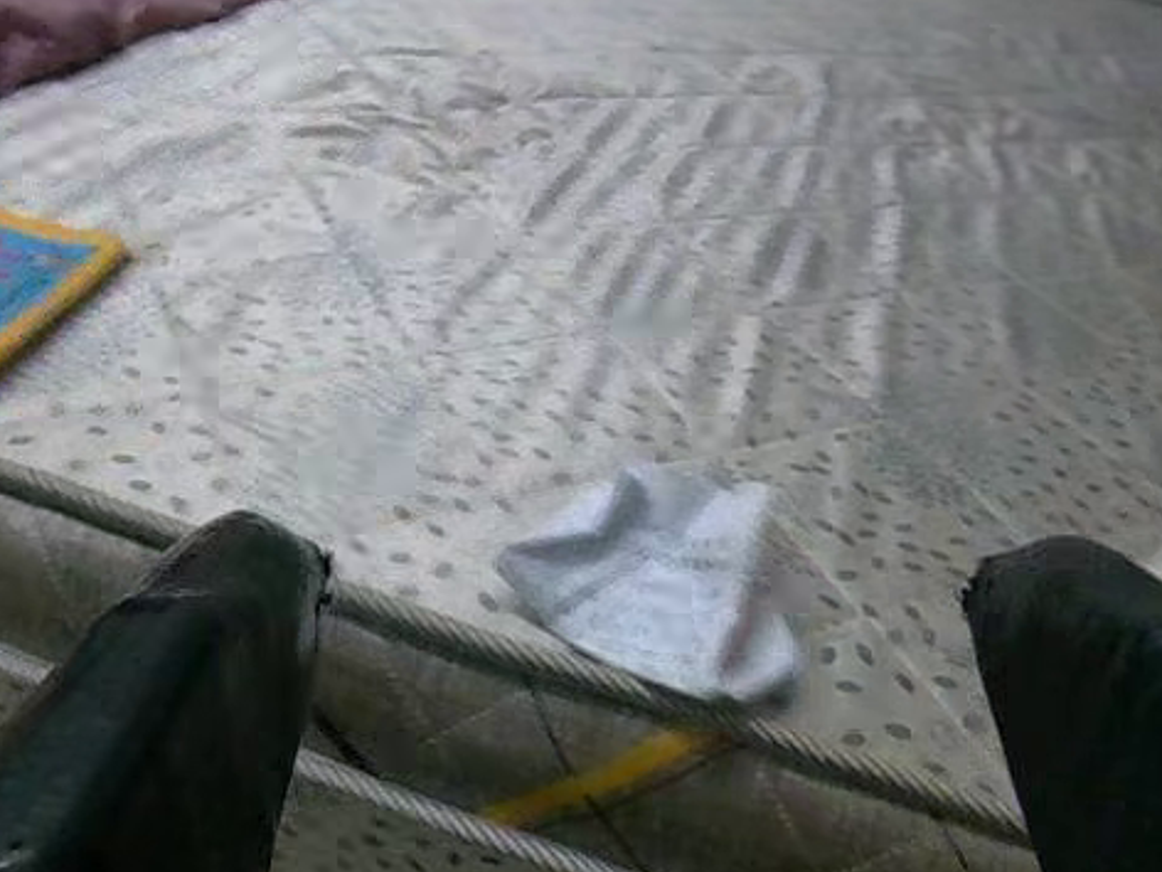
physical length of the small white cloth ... 12 cm
